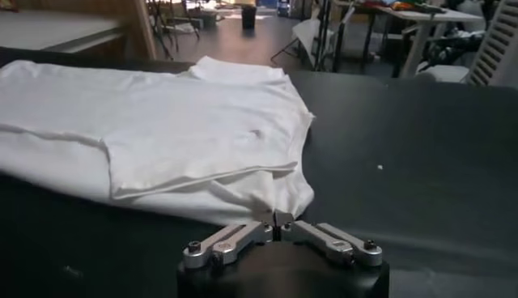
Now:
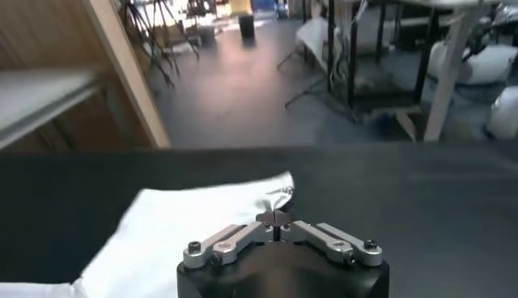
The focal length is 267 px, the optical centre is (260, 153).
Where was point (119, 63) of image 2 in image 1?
[143, 15]
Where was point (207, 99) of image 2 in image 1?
hidden
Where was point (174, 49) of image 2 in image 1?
[176, 27]
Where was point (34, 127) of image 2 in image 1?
[73, 51]
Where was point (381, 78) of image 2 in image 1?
hidden
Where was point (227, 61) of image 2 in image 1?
[225, 45]
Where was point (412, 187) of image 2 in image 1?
[326, 86]
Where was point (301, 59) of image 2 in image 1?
[294, 54]
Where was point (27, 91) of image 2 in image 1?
[65, 25]
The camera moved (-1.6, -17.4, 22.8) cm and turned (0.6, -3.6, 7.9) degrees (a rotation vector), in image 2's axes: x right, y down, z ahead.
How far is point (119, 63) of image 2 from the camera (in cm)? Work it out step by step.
In image 1: (143, 15)
Lens distortion: small
Without the rotation = (143, 15) rotated by (-0.6, 3.6, -7.9) degrees = (146, 38)
Disparity in x = 146 - 119 = 27 px
Pixels from centre = 146 - 260 = -114 px
Depth = (focal length * move right - pixels from centre * move ahead) / disparity = (267 * (-1.6) - (-114) * 22.8) / 27 = (-427.2 - (-2599.2)) / 27 = 2172 / 27 = 80.4 cm
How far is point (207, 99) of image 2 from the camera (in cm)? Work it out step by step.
In image 1: hidden, so can't triangulate
Depth by eye: about 265.4 cm
